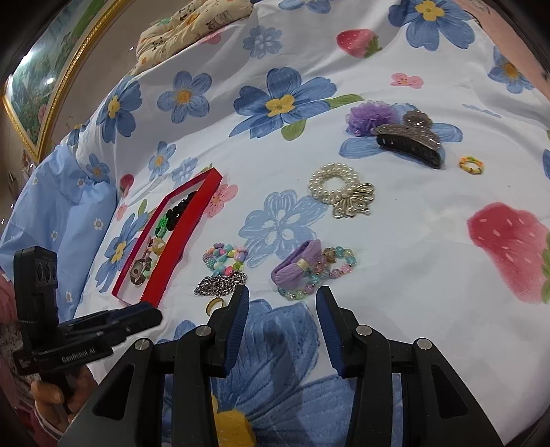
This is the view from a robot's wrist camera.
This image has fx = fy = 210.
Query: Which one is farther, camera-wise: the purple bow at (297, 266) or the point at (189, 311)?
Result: The point at (189, 311) is the farther one.
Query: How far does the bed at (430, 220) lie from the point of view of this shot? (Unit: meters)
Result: Approximately 0.151 m.
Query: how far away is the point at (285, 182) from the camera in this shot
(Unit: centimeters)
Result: 28.0 cm, roughly.
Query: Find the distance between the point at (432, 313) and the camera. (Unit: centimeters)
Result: The point at (432, 313) sits about 10.2 cm away.
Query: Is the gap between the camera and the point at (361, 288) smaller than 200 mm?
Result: Yes.
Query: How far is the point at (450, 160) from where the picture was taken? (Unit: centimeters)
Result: Roughly 16.7 cm.
